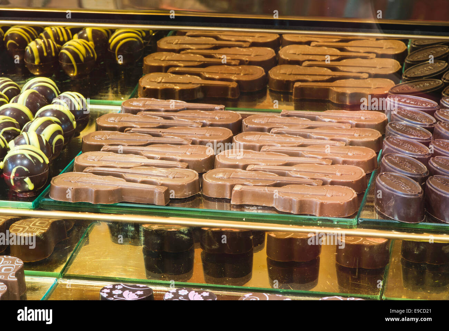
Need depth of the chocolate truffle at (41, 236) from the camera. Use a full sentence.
In this image, the depth of the chocolate truffle at (41, 236) is roughly 50.7 centimetres.
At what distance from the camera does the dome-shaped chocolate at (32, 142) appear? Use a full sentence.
The camera sees the dome-shaped chocolate at (32, 142) at a depth of 49.8 centimetres.
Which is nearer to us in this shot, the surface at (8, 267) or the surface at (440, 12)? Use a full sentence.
Checking the surface at (8, 267) against the surface at (440, 12), the one with less depth is the surface at (440, 12).
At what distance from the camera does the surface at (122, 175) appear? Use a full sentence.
In camera coordinates, the surface at (122, 175) has a depth of 48.0 centimetres.
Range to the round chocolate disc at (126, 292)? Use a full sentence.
The distance from the camera to the round chocolate disc at (126, 292) comes out to 46.4 centimetres.
